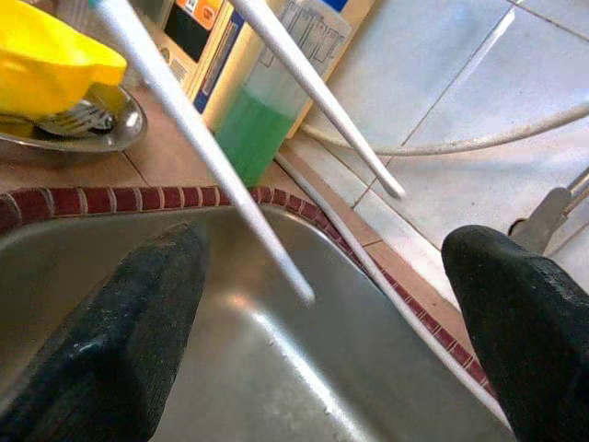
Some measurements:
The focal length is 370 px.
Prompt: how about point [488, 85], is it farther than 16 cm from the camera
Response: Yep

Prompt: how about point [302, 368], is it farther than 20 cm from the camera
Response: Yep

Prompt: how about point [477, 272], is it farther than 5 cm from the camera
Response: Yep

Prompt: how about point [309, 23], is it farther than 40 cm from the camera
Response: Nope

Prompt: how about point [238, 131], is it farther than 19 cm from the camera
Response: Yep

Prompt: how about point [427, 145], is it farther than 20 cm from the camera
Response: Yep

